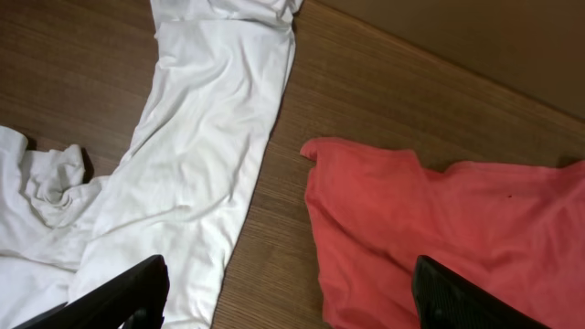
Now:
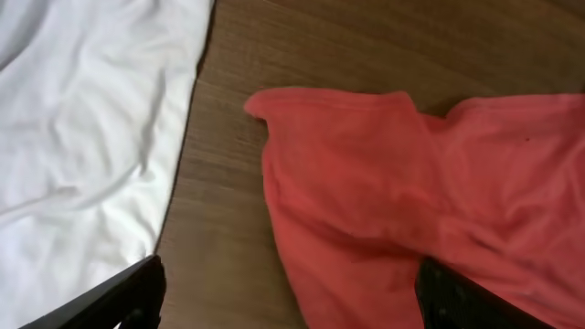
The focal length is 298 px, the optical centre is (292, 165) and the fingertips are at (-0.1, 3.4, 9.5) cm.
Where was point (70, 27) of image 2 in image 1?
[197, 108]
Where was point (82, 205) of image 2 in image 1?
[191, 218]
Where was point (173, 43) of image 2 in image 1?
[256, 118]
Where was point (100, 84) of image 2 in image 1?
[210, 142]
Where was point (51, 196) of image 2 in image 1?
[174, 210]
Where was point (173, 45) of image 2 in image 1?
[256, 119]
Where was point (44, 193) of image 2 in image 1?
[170, 208]
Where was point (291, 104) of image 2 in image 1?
[334, 147]
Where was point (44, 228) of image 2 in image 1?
[166, 231]
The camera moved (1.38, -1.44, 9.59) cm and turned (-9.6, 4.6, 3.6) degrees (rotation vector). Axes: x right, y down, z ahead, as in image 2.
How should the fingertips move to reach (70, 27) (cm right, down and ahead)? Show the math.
Same point in image 1: (197, 108)
Lens distortion: small
Without the rotation = (197, 108) rotated by (9.6, -4.6, -3.6) degrees = (159, 59)
Parallax in x = 159 - 70 = 89 px
Pixels from centre = 159 - 292 = -133 px
Depth = (focal length · move right - pixels from centre · move ahead) / parallax = (298 · 1.38 - (-133) · 9.59) / 89 = (411.24 - (-1275.47)) / 89 = 1686.71 / 89 = 19.0 cm
Right of the camera ≈ -14.4 cm
Down from the camera ≈ -8.9 cm
From the fingertips = (right, down, depth) - fingertips = (-14.4, -8.9, 19.0) - (-0.1, 3.4, 9.5) = (-14.3, -12.3, 9.5) cm
Would closing now pinch that exact spot? no
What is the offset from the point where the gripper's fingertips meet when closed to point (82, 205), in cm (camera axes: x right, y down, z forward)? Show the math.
Same point in image 1: (191, 218)
Lens distortion: small
Without the rotation = (191, 218) rotated by (9.6, -4.6, -3.6) degrees = (168, 175)
Parallax in x = 168 - 82 = 86 px
Pixels from centre = 168 - 292 = -124 px
Depth = (focal length · move right - pixels from centre · move ahead) / parallax = (298 · 1.38 - (-124) · 9.59) / 86 = (411.24 - (-1189.16)) / 86 = 1600.4 / 86 = 18.6 cm
Right of the camera ≈ -13.3 cm
Down from the camera ≈ 2.5 cm
From the fingertips = (right, down, depth) - fingertips = (-13.3, 2.5, 18.6) - (-0.1, 3.4, 9.5) = (-13.2, -0.9, 9.1) cm
Would closing now pinch that exact spot? no
